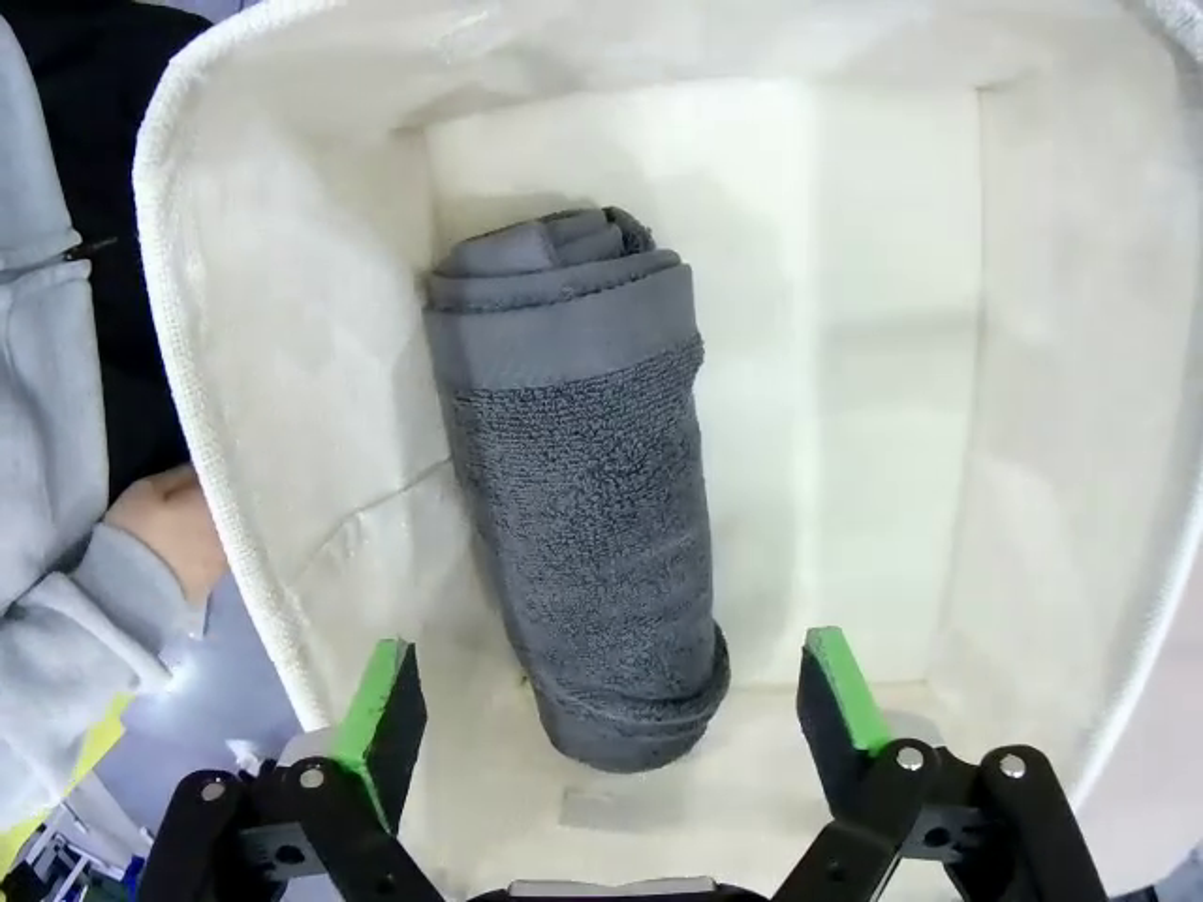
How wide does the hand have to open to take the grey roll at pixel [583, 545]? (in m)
0.075 m
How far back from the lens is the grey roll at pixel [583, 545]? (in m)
0.200 m
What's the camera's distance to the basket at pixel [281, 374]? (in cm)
16.2 cm
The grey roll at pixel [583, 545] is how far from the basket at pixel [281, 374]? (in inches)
3.9 in
